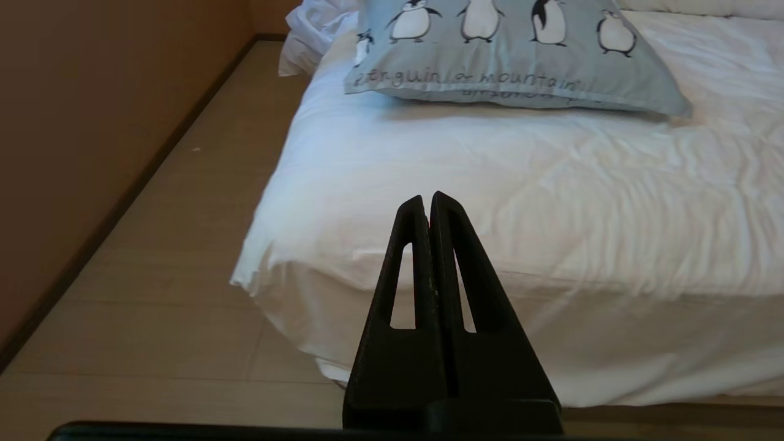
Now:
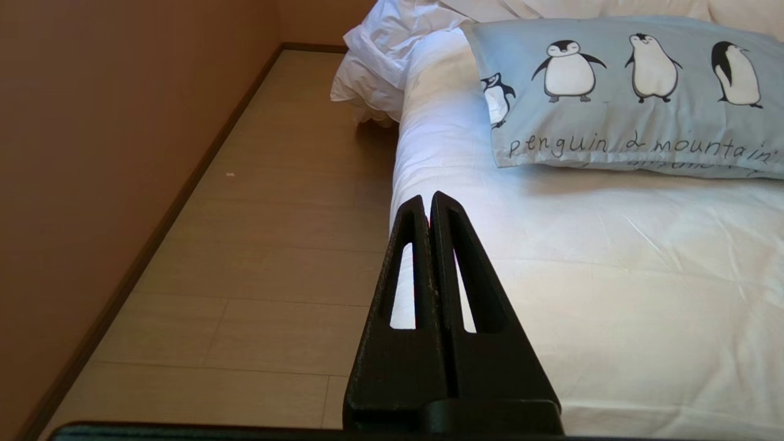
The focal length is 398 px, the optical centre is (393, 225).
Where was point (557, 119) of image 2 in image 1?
[395, 56]
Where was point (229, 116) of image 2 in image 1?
[198, 99]
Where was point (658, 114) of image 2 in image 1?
[481, 52]
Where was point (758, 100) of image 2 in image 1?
[563, 40]
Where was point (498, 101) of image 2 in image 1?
[363, 49]
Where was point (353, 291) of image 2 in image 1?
hidden
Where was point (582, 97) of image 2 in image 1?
[416, 39]
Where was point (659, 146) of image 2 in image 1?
[484, 78]
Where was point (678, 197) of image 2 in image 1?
[508, 121]
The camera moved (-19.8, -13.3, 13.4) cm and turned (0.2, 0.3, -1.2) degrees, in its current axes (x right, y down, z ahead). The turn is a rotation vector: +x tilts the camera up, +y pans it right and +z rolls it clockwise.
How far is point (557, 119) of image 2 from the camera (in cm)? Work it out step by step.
In image 1: (395, 56)
Lens distortion: small
Corrected for the turn = (395, 56) rotated by (-0.2, -0.3, 1.2) degrees = (396, 58)
Disparity in x = 396 − 557 = -161 px
Pixels from centre = 396 − 393 = 3 px
Depth = (focal length × move right − pixels from centre × move ahead) / disparity = (398 × (-19.8) − 3 × 13.4) / (-161) = (-7880.4 − 40.2) / (-161) = -7920.6 / (-161) = 49.2 cm
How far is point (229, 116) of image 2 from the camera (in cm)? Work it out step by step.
In image 1: (198, 99)
Lens distortion: small
Corrected for the turn = (198, 99) rotated by (-0.2, -0.3, 1.2) degrees = (198, 96)
Disparity in x = 198 − 229 = -31 px
Pixels from centre = 198 − 393 = -195 px
Depth = (focal length × move right − pixels from centre × move ahead) / disparity = (398 × (-19.8) − (-195) × 13.4) / (-31) = (-7880.4 − (-2613)) / (-31) = -5267.4 / (-31) = 169.9 cm
